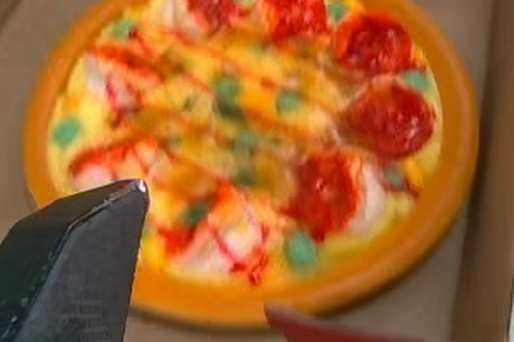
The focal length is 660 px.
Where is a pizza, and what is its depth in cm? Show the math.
Position in the image: (269, 100)
Endpoints: (57, 89), (437, 171)
Span in pixels = √((437 - 57)² + (171 - 89)²) = 389 px
True span ≈ 14.6 cm
Distance from the camera = focal length · true span / span in pixels = 660 · 14.6 / 389 = 24.8 cm
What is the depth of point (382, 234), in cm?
22.0
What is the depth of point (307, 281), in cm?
21.1
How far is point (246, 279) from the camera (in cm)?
21.1
